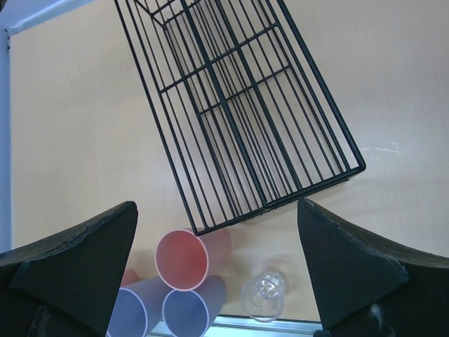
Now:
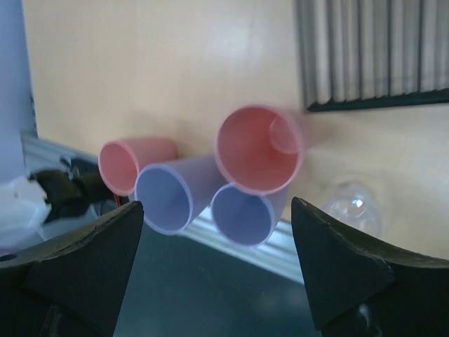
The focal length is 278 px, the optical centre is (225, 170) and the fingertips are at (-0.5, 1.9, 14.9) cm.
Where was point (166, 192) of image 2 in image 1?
[129, 312]
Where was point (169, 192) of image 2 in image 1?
[132, 312]
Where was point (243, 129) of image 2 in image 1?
[172, 248]
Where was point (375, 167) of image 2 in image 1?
[276, 253]
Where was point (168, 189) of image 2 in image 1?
[130, 309]
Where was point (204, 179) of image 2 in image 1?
[157, 293]
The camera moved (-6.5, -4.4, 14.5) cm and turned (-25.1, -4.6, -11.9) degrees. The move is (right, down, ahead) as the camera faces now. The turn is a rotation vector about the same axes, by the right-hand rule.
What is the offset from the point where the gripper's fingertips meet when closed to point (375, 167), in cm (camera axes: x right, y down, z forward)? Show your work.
Match in image 1: (276, 253)
Lens distortion: small
With the camera's turn undone = (276, 253) rotated by (25.1, 4.6, 11.9) degrees = (292, 141)
Shift in x = 292 - 375 = -83 px
Pixels from centre = 292 - 225 = 67 px
Depth = (focal length × move right - pixels from centre × move ahead) / shift = (278 × (-6.5) - 67 × 14.5) / (-83) = (-1807 - 971.5) / (-83) = -2778.5 / (-83) = 33.5 cm
Right of the camera = (x - centre x) × depth / focal length = (375 - 225) × 33.5 / 278 = 18.1 cm
Down from the camera = (y - centre y) × depth / focal length = (167 - 170) × 33.5 / 278 = -0.4 cm
Offset = (right, down, depth) - fingertips = (18.1, -0.4, 33.5) - (-0.5, 1.9, 14.9) = (18.6, -2.3, 18.6) cm
Between the fingers? no
